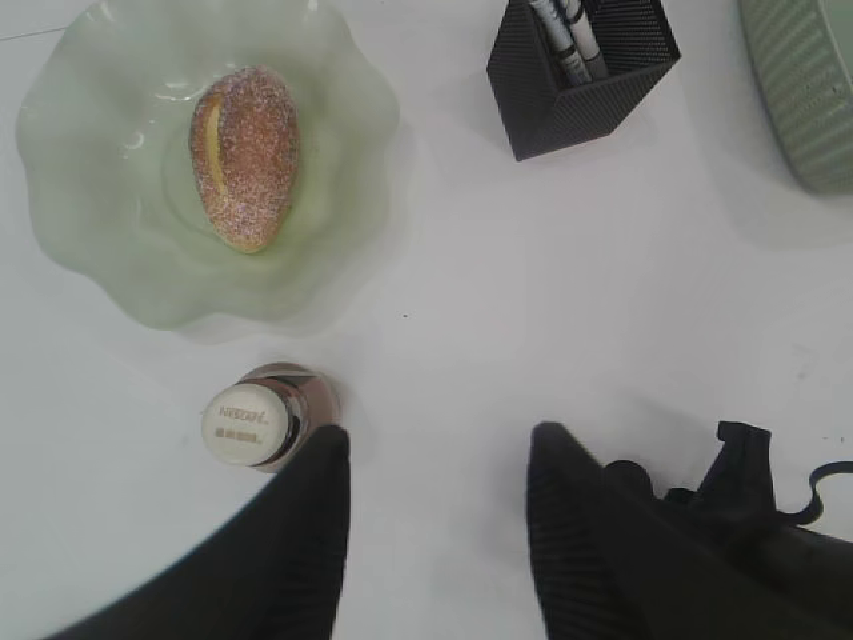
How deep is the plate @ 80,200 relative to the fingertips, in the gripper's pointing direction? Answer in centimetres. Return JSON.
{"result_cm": 28.6}
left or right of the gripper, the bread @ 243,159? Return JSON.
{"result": "left"}
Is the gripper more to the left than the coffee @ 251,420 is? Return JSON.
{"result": false}
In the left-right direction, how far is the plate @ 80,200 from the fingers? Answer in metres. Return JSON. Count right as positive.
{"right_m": -0.210}
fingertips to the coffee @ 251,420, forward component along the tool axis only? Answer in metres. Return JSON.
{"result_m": 0.122}
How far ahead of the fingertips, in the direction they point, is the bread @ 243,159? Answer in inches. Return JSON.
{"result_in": 10.9}
